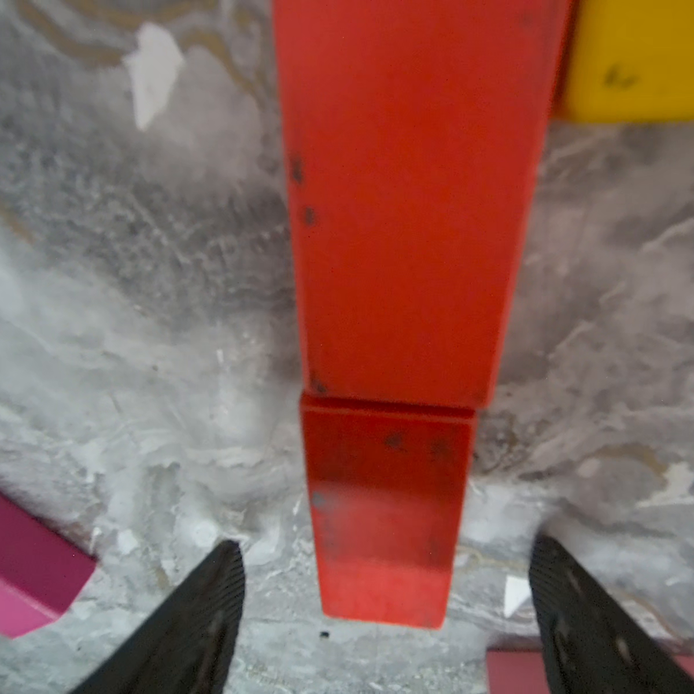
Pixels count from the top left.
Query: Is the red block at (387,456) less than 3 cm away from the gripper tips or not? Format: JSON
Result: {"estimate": false}
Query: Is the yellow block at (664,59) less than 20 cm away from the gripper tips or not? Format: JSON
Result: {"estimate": true}
